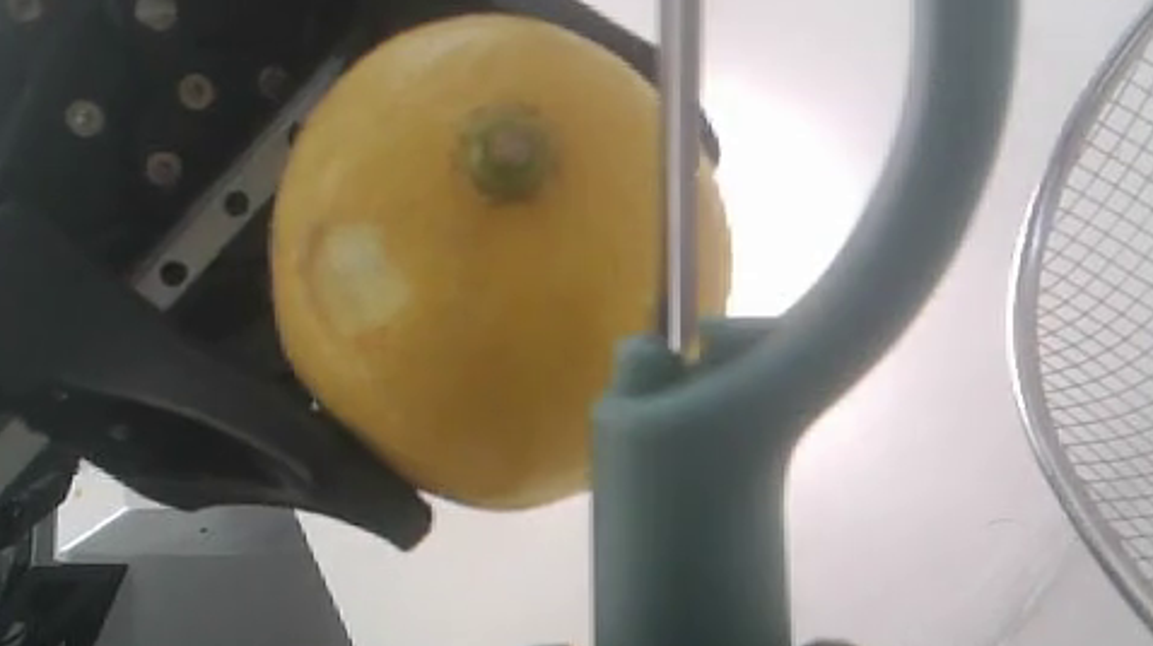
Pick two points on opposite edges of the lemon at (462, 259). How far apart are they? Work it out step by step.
Physical size ~ 5.0 cm
Endpoints: (383, 456), (556, 27)
Size in pixels = sqrt((556 - 383)**2 + (456 - 27)**2) = 463 px
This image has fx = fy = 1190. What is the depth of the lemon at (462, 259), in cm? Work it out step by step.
Depth = focal length * physical size / size in pixels = 1190 * 5.0 / 463 = 12.9 cm
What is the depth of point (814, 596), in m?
0.432
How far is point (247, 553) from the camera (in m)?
1.554
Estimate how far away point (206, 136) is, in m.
0.181
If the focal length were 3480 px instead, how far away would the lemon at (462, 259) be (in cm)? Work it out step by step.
Depth = focal length * physical size / size in pixels = 3480 * 5.0 / 463 = 37.6 cm
